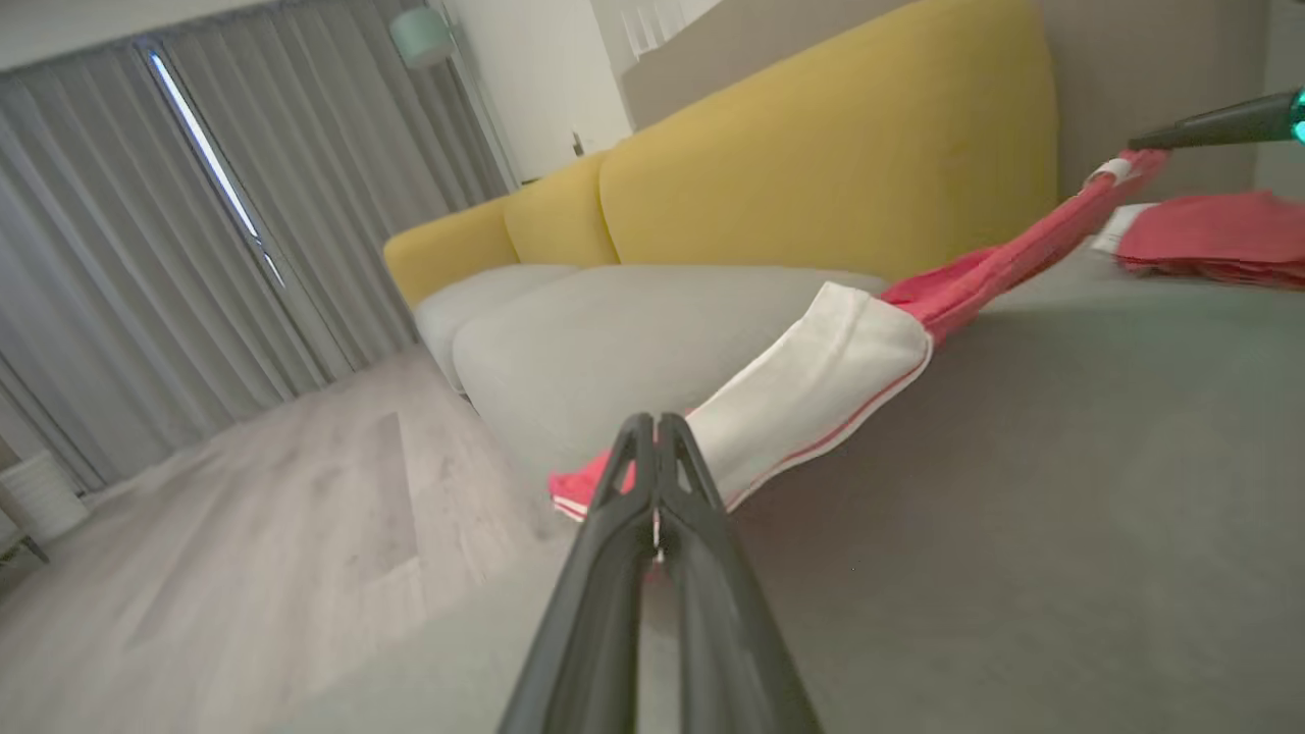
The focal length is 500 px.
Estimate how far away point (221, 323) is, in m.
2.767
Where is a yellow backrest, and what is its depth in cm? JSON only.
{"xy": [863, 164], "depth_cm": 72.3}
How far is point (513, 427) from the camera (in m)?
0.758
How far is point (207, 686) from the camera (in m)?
0.891
